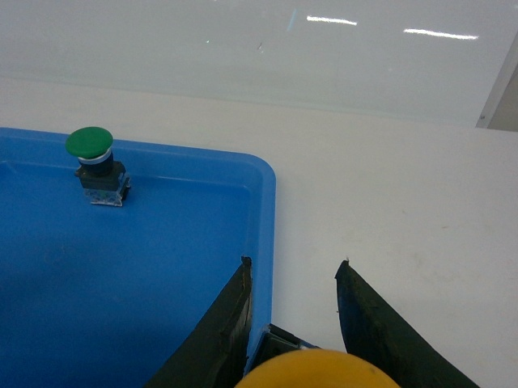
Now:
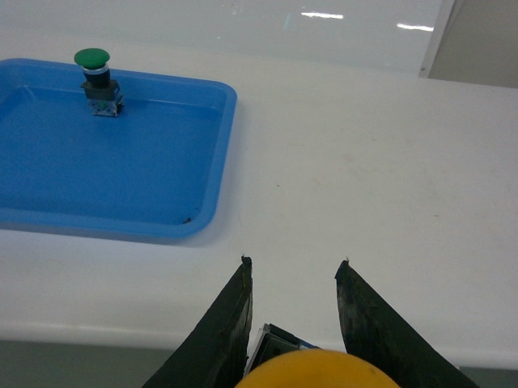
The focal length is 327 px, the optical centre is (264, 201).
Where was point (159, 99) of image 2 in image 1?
[175, 175]
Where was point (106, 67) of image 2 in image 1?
[108, 153]
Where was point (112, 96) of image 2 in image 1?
[115, 184]
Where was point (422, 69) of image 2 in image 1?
[482, 117]
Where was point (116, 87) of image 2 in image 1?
[121, 171]
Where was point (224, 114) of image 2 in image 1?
[262, 207]
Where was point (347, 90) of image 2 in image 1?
[400, 150]
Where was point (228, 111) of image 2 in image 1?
[267, 202]
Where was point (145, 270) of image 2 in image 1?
out of view
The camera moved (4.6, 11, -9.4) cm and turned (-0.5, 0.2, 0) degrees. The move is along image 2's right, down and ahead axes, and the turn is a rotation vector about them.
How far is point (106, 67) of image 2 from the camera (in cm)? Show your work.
Match in image 1: (108, 153)
Lens distortion: small
With the camera's turn undone = (108, 153) rotated by (0.5, -0.2, 0) degrees = (106, 150)
Shift in y = 150 - 67 = 83 px
Pixels from centre = 150 - 201 = -51 px
Depth = (focal length * move down - pixels from centre * move ahead) / shift = (327 * 11 - (-51) * (-9.4)) / 83 = (3597 - 479.4) / 83 = 3117.6 / 83 = 37.6 cm
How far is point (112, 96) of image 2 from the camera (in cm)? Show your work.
Match in image 1: (115, 184)
Lens distortion: small
With the camera's turn undone = (115, 184) rotated by (0.5, -0.2, 0) degrees = (114, 181)
Shift in y = 181 - 96 = 85 px
Pixels from centre = 181 - 201 = -20 px
Depth = (focal length * move down - pixels from centre * move ahead) / shift = (327 * 11 - (-20) * (-9.4)) / 85 = (3597 - 188) / 85 = 3409 / 85 = 40.1 cm
